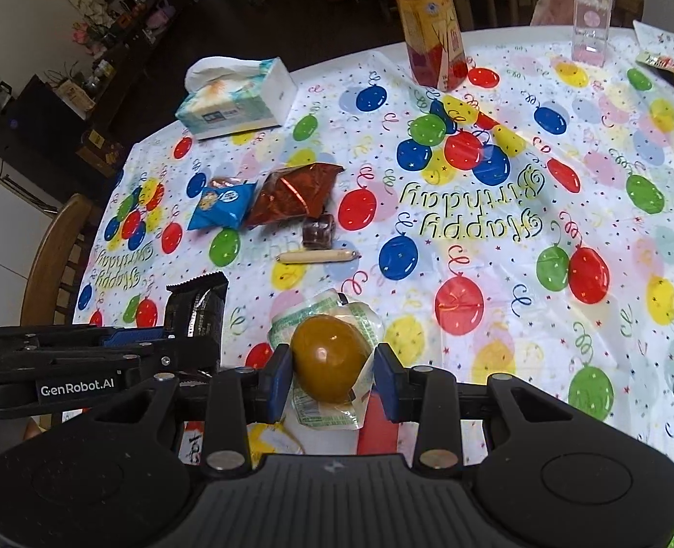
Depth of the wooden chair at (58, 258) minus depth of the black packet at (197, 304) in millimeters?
~407 mm
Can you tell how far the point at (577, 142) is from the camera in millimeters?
~320 mm
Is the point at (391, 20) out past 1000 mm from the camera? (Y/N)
Y
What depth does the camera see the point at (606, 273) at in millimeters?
~249 mm
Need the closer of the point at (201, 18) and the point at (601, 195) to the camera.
the point at (601, 195)
